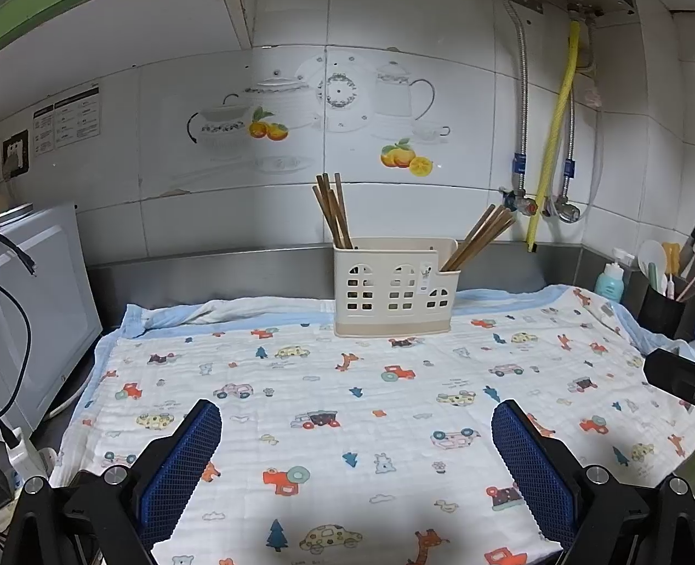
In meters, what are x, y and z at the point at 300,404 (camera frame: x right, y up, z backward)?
(-0.057, -0.145, -0.382)

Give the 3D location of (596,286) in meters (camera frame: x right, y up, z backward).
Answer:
(0.556, 0.002, -0.607)

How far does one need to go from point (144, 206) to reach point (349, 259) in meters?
0.381

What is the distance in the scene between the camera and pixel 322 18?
453 millimetres

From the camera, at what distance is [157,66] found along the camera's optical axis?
16.71 inches

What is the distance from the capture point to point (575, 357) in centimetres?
46.2

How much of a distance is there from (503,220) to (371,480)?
37.8cm

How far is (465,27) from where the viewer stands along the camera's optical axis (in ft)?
1.614

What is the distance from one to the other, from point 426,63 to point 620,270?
584mm

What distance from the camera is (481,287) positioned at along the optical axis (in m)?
0.685

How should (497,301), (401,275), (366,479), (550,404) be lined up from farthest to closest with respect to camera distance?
(497,301)
(401,275)
(550,404)
(366,479)

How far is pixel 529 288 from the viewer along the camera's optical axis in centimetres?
71.6

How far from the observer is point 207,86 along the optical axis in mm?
464

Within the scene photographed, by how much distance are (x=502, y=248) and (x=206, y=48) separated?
0.680 metres

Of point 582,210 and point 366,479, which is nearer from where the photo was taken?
point 366,479

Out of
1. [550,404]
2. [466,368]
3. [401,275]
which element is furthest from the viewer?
[401,275]

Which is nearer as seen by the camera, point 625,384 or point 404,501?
point 404,501

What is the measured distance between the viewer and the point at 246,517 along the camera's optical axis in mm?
236

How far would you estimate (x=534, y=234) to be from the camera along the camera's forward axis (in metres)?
0.671

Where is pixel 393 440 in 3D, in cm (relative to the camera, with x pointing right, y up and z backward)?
(4.9, -16.9, -33.2)

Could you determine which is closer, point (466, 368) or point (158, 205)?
point (466, 368)

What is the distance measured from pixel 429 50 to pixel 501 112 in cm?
19.2

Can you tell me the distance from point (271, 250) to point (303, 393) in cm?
26.7
